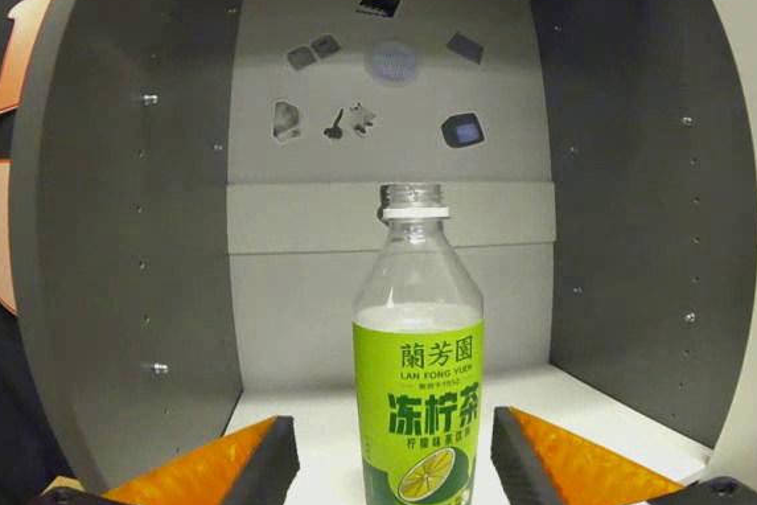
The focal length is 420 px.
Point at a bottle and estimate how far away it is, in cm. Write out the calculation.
Pixel: (420, 298)
Edge pixels: (354, 356), (482, 356)
Size in pixels = 482 - 354 = 128 px
Physical size ≈ 5.7 cm
Distance = focal length * physical size / size in pixels = 420 * 5.7 / 128 = 18.7 cm
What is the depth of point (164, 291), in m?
0.226
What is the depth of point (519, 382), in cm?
39.5
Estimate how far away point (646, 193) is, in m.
0.290
